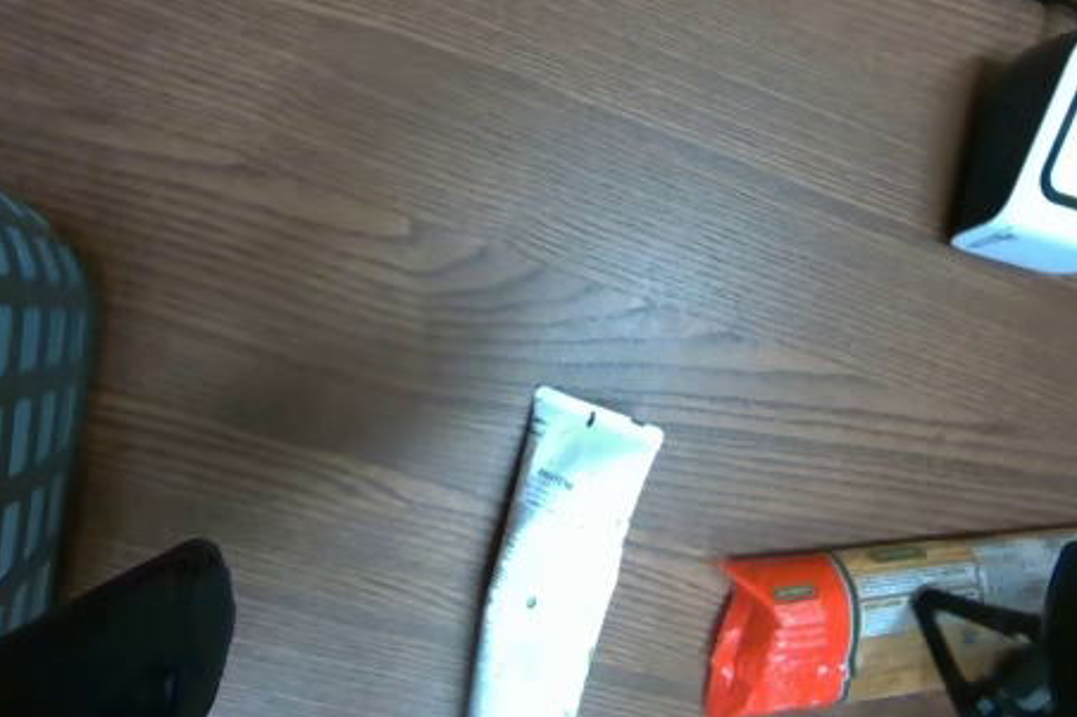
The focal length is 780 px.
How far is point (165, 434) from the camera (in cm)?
36.2
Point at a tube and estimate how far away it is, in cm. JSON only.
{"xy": [587, 456], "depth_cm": 39.1}
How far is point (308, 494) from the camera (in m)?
0.377
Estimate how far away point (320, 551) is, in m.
0.378
